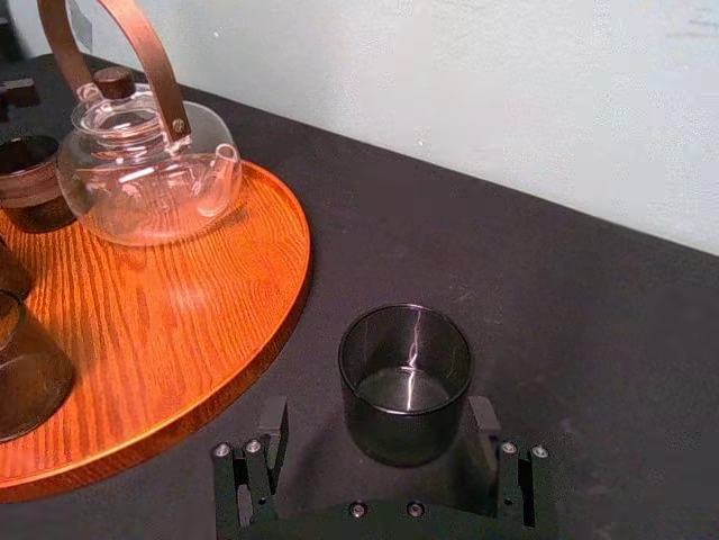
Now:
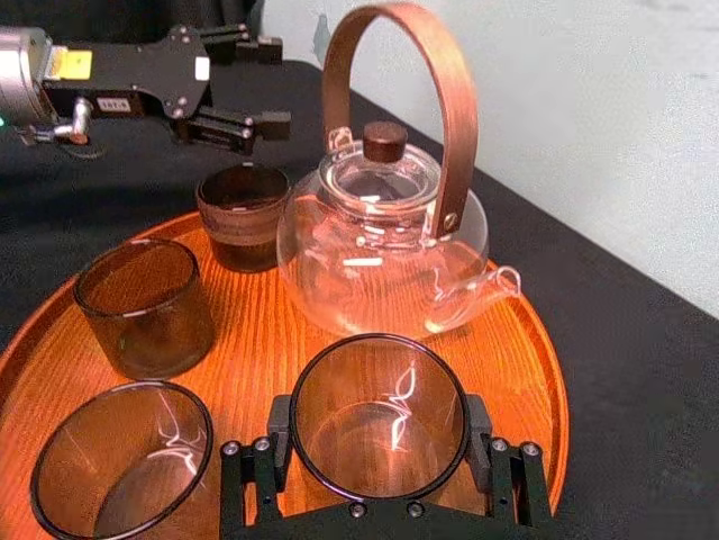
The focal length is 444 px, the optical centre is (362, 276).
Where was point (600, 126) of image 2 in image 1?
[309, 42]
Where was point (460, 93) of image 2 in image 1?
[138, 26]
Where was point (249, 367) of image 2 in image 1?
[70, 290]
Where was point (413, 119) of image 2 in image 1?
[186, 78]
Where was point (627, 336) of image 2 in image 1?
[362, 187]
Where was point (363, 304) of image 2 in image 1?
[149, 212]
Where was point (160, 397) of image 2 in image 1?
out of view
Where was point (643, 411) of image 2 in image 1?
[371, 227]
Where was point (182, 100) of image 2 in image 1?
out of view
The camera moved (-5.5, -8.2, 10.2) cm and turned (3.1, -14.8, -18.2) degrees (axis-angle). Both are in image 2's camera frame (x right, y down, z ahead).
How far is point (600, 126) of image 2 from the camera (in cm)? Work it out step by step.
Same point in image 1: (309, 42)
Lens distortion: small
With the camera's turn undone = (309, 42) rotated by (-3.1, 14.8, 18.2) degrees = (495, 80)
Parallax in x = 495 - 600 = -105 px
Pixels from centre = 495 - 362 = 133 px
Depth = (focal length * move right - pixels from centre * move ahead) / parallax = (444 * (-5.5) - 133 * 10.2) / (-105) = (-2442 - 1356.6) / (-105) = -3798.6 / (-105) = 36.2 cm
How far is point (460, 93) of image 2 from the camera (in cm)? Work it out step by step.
Same point in image 1: (138, 26)
Lens distortion: small
With the camera's turn undone = (138, 26) rotated by (-3.1, 14.8, 18.2) degrees = (345, 37)
Parallax in x = 345 - 460 = -115 px
Pixels from centre = 345 - 362 = -17 px
Depth = (focal length * move right - pixels from centre * move ahead) / parallax = (444 * (-5.5) - (-17) * 10.2) / (-115) = (-2442 - (-173.4)) / (-115) = -2268.6 / (-115) = 19.7 cm
